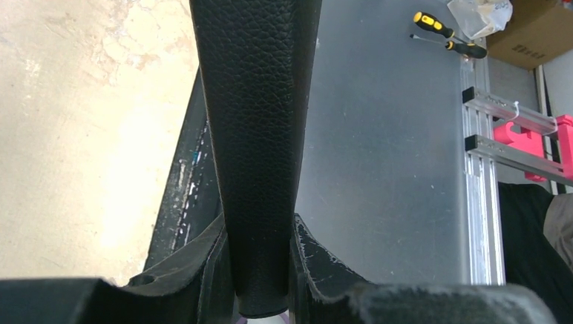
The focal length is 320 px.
**Measure the straight-line distance from the brown cardboard box at column 546, row 28 to pixel column 329, row 177. Report lengths in cm.**
235.4

**quick q: pixel column 237, row 196 under 20 cm from the cam? Answer yes or no.**
Yes.

**Which has the larger distance to the camera, pixel column 329, row 177 or the brown cardboard box at column 546, row 28?**
brown cardboard box at column 546, row 28

**What's the length of the vector from pixel column 340, row 272 to pixel column 274, row 12 (cm)?**
6.3

**Let me check the distance from pixel column 0, row 11 to pixel column 237, row 196. Report lengths in cm.**
50.5

**Guess how far pixel column 0, row 11 is from the lens. Report lengths in cm.**
39.9

**Which object, pixel column 511, row 72 or pixel column 340, row 272, has more distance to the camera?**
pixel column 511, row 72

**Checking: how far is pixel column 276, row 122 from my camera right now (cm)?**
8.5

